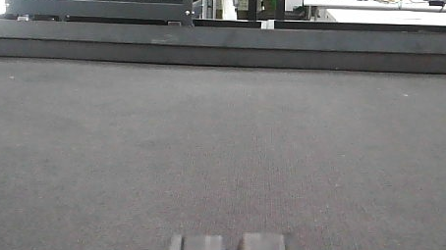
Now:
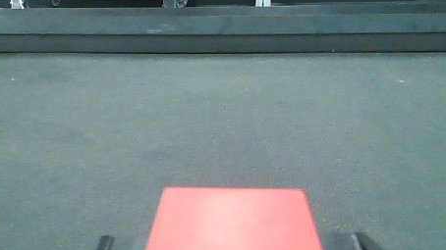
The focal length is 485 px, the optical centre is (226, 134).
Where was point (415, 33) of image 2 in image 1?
[419, 54]
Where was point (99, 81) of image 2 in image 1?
[99, 84]
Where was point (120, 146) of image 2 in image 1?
[116, 136]
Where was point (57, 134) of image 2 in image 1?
[52, 124]
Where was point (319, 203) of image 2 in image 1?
[323, 191]
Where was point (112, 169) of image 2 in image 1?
[106, 154]
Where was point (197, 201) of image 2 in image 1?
moved
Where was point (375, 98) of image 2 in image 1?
[380, 108]
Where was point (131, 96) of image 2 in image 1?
[130, 96]
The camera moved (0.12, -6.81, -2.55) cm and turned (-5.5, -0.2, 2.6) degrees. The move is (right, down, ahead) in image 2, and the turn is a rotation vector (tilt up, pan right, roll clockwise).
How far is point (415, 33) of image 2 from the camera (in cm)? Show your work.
Same point in image 1: (419, 54)
Lens distortion: small
Without the rotation = (419, 54) rotated by (5.5, 0.2, -2.6) degrees = (420, -4)
Parallax in y = -4 - 33 = -37 px
Pixels from centre = -4 - 134 = -138 px
Depth = (focal length · move down - pixels from centre · move ahead) / parallax = (485 · (-6.81) - (-138) · (-2.55)) / (-37) = (-3302.85 - 351.9) / (-37) = -3654.75 / (-37) = 98.8 cm
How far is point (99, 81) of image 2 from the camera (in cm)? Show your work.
Same point in image 1: (99, 84)
Lens distortion: small
Without the rotation = (99, 84) rotated by (5.5, 0.2, -2.6) degrees = (96, 42)
Parallax in y = 42 - 81 = -39 px
Pixels from centre = 42 - 134 = -92 px
Depth = (focal length · move down - pixels from centre · move ahead) / parallax = (485 · (-6.81) - (-92) · (-2.55)) / (-39) = (-3302.85 - 234.6) / (-39) = -3537.45 / (-39) = 90.7 cm
